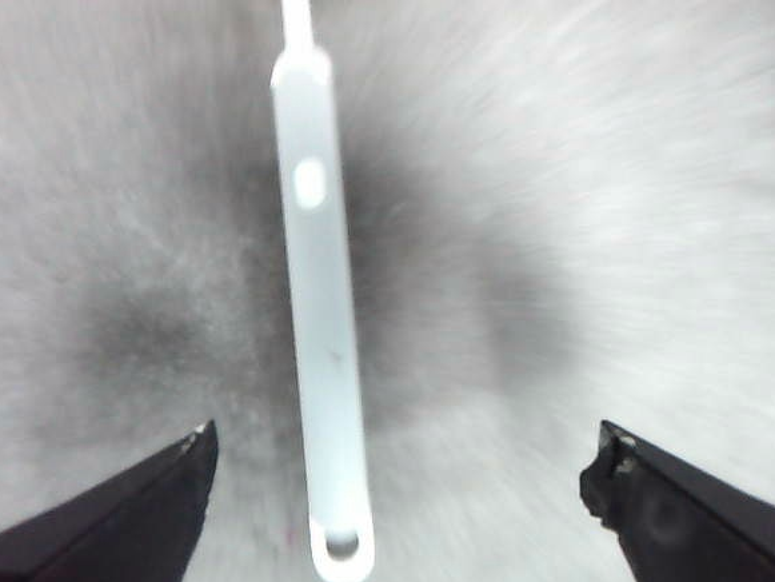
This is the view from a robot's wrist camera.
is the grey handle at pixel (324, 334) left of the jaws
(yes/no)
yes
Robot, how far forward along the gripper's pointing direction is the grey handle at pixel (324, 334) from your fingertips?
about 61 mm
